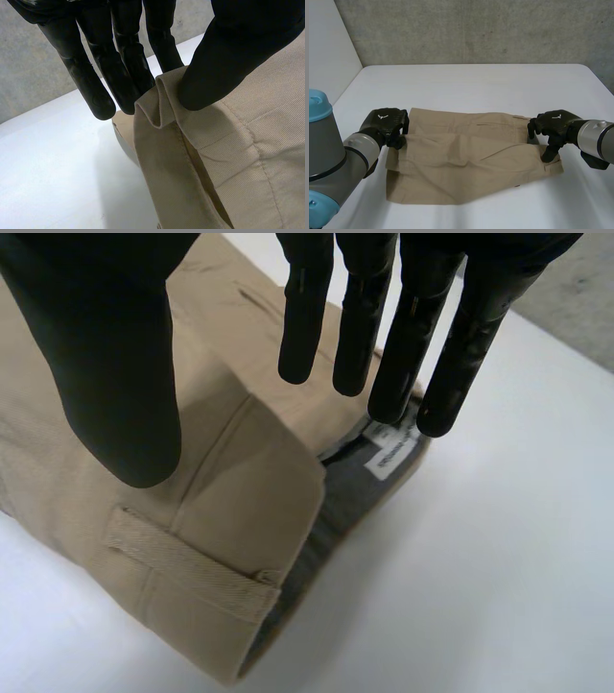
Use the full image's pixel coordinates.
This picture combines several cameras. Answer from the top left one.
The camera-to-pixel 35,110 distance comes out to 25.1 inches.
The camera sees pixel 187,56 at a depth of 25.2 inches.
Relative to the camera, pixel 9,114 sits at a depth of 25.0 inches.
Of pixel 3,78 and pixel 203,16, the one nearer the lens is pixel 3,78.
